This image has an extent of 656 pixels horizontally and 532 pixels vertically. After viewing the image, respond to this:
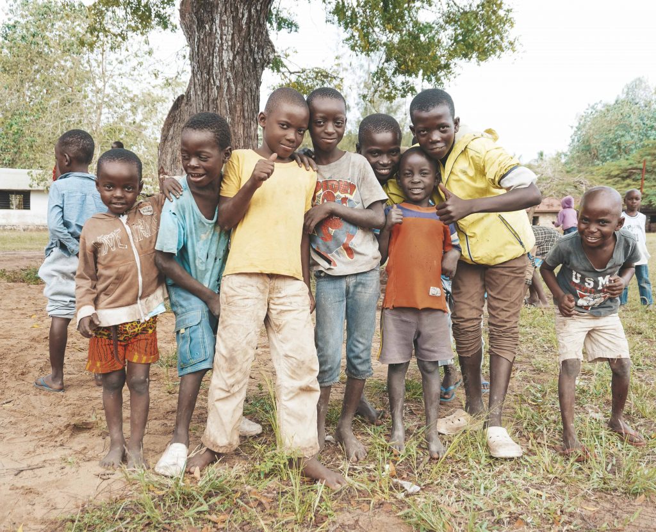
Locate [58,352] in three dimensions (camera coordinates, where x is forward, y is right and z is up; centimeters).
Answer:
(357, -191, -61)

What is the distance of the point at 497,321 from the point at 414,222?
0.80 m

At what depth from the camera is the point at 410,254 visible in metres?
2.75

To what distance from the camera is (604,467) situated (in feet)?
8.18

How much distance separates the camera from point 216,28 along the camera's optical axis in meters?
5.44

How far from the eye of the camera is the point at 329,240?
2.66m

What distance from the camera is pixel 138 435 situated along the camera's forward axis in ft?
8.22

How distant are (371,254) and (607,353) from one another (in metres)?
1.48

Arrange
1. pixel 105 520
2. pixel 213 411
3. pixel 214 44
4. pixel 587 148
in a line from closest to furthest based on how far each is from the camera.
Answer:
pixel 105 520 < pixel 213 411 < pixel 214 44 < pixel 587 148

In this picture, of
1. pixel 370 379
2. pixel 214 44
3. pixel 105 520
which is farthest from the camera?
pixel 214 44

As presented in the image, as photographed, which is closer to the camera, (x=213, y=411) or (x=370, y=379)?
(x=213, y=411)

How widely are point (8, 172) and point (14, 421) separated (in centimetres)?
2394

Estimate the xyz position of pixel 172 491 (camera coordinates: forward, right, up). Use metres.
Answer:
(2.19, -0.67, -0.98)

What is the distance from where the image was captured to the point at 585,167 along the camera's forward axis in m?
41.2

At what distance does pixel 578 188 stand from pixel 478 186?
32860mm

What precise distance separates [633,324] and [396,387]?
4.29 m

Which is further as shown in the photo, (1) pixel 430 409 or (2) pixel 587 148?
(2) pixel 587 148

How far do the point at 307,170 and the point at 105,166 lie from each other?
39.3 inches

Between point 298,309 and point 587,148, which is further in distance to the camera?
point 587,148

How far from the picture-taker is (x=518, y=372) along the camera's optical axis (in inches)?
163

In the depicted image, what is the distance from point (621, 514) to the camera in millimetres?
2170

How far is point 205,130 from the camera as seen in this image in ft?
7.93

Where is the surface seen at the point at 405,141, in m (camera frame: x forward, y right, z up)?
(19.34, 2.98, 4.77)
